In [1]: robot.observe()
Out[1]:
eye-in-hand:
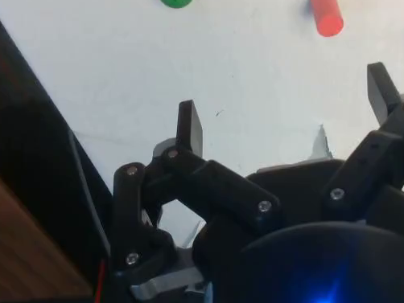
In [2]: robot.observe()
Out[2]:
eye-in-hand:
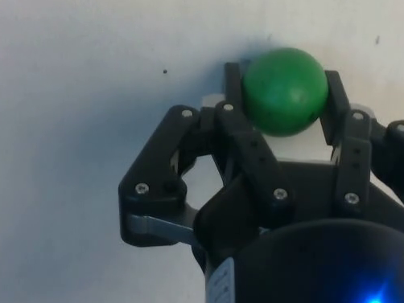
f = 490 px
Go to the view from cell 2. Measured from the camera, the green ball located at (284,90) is 207 millimetres away.
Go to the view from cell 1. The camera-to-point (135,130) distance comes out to 748 millimetres.
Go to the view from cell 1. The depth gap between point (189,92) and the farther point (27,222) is 271 millimetres.
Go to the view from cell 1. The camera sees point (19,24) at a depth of 614 millimetres.
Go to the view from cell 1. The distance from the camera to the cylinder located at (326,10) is 522 millimetres.
